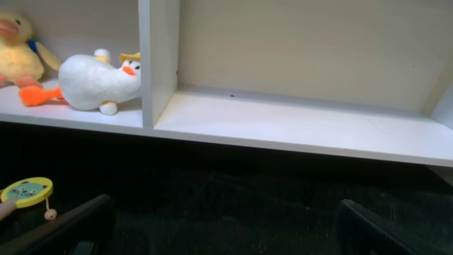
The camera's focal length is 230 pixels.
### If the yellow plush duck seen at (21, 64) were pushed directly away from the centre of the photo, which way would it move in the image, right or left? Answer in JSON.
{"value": "left"}

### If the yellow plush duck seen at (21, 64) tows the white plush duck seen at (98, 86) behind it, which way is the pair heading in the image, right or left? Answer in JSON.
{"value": "left"}

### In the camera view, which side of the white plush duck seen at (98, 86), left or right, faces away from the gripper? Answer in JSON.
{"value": "left"}

